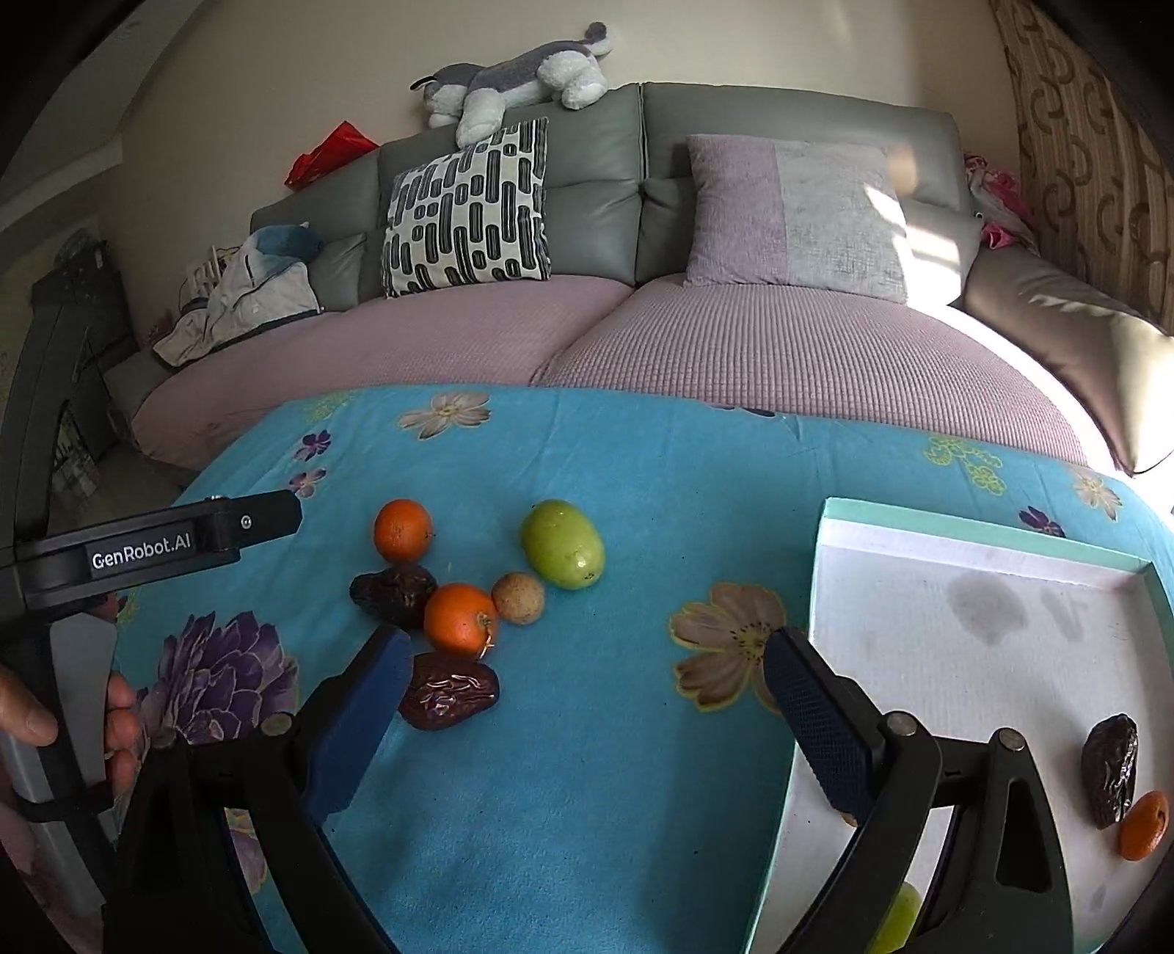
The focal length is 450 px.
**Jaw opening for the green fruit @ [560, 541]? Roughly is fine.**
Something like 5cm.

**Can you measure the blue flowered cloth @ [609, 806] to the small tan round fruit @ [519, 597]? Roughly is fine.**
10cm

